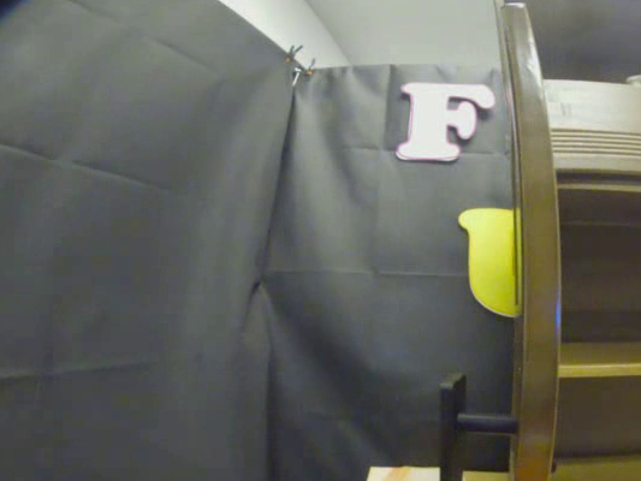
Report the depth value at point (231, 232). A rough figure will do. Say it as you would aloud. ninety-six centimetres
Report the depth value at point (242, 116). A rough figure will do. Say it as you would aloud. one hundred seven centimetres
Report the depth value at point (443, 82). A rough figure will do. Say it as you would aloud. one hundred twenty-four centimetres
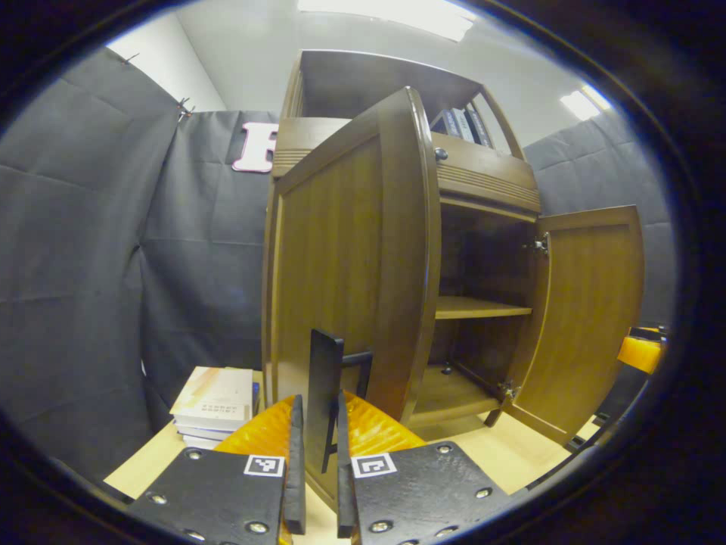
Report the depth value at point (234, 319). A rough figure will do. Say it as you would aloud. eighty-seven centimetres
Report the depth value at point (221, 288). A rough figure will do. Say it as you would aloud. eighty-five centimetres
Report the depth value at point (373, 192). A rough figure will do. Say it as you would aloud. eighteen centimetres
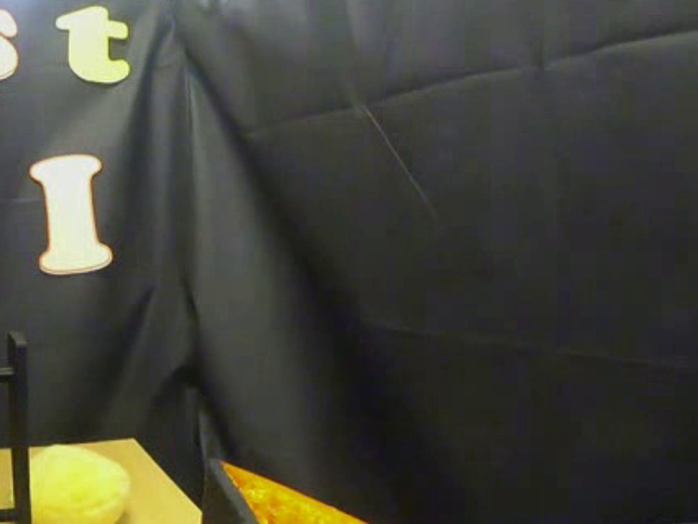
Report the depth value at point (128, 214). A rough figure will do. Say it as you would aloud. one hundred twenty-nine centimetres
Report the depth value at point (503, 188). A rough figure will do. Say it as you would aloud. sixty-nine centimetres
Report the depth value at point (132, 370). A rough figure will do. Say it as you would aloud. one hundred thirty-one centimetres
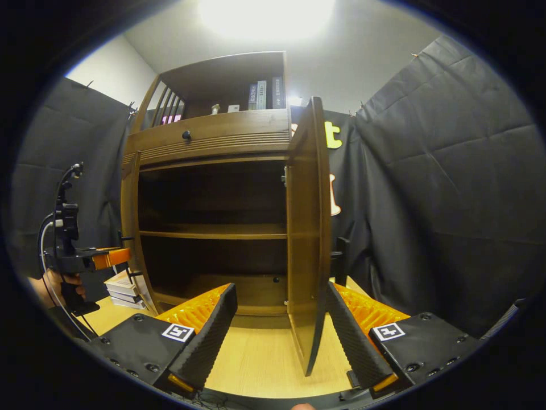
Report the depth value at point (286, 99). A rough figure will do. Say it as you would aloud. forty-eight centimetres
Report the depth value at point (325, 196). A rough figure will do. Say it as you would aloud. seventeen centimetres
Report the depth value at point (250, 194). A rough figure will do. Say it as you would aloud. eighty-three centimetres
